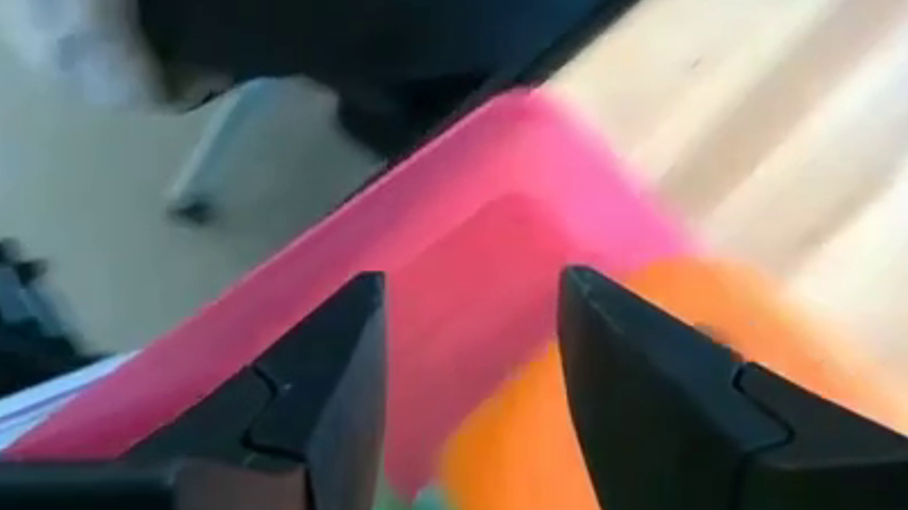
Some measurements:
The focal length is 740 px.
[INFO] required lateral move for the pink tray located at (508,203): right
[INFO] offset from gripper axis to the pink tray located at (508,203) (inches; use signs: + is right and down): 1.2, 2.8
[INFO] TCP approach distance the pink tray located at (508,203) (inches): 8.4
